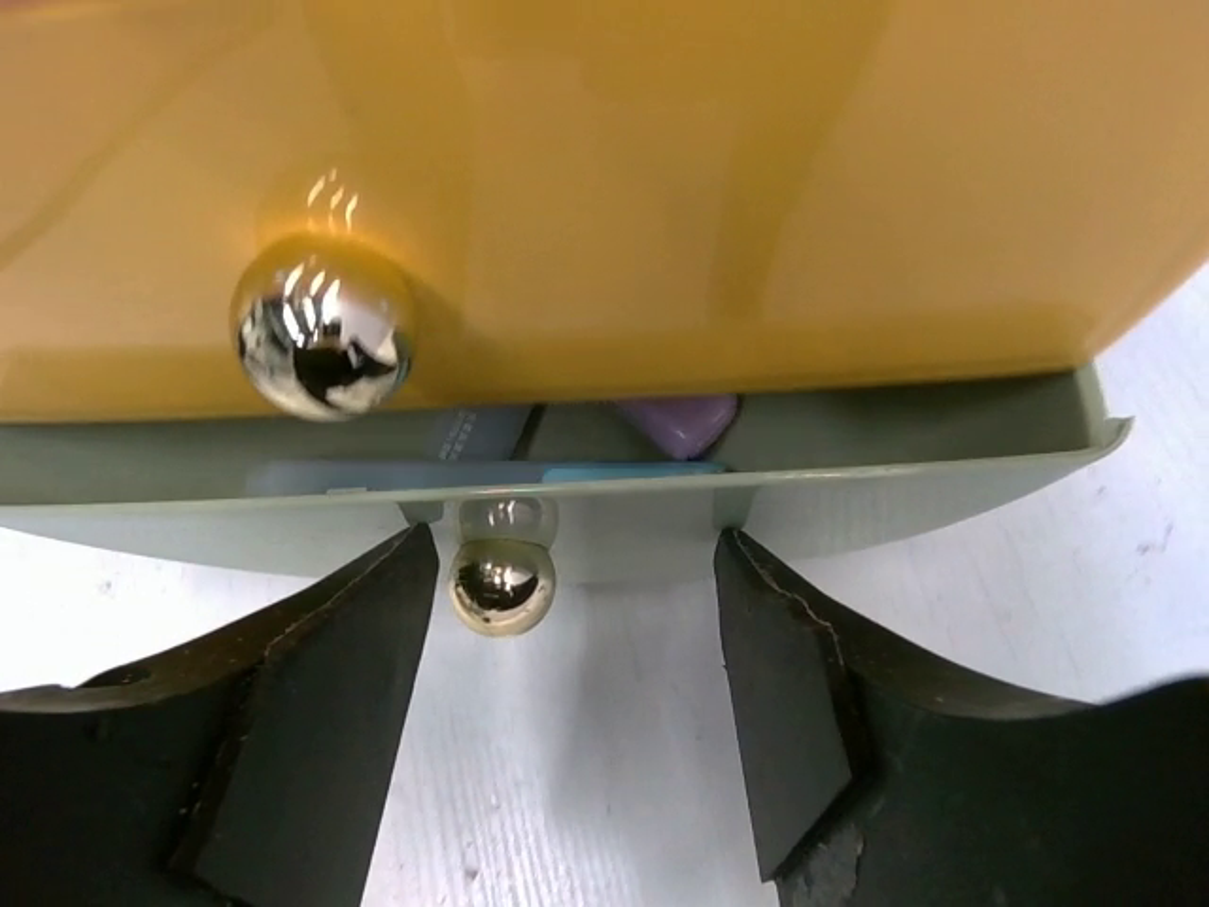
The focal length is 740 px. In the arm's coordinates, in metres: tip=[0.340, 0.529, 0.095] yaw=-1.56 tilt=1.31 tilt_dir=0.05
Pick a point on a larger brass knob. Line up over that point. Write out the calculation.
Larger brass knob: pixel (322, 325)
Where the gripper would land: (619, 616)
Error right in the image ≈ -0.016 m
Error up in the image ≈ 0.005 m
Image right, in the arm's axes = (cos(yaw), sin(yaw)) = (cos(-1.56), sin(-1.56)) = (0.011, -1.000)
Image up, in the arm's axes = (-sin(yaw), cos(yaw)) = (1.000, 0.011)
Move = error right · image right + error up · image up = -0.016 · (0.011, -1.000) + 0.005 · (1.000, 0.011) = (0.005, 0.016) m
Goal = tip + move = (0.340, 0.529) + (0.005, 0.016) = (0.345, 0.545) m
Distance to move = √(0.005² + 0.016²) = 0.017 m
Lined up before moving (within 0.02 m)? 0.017 < 0.02, so yes
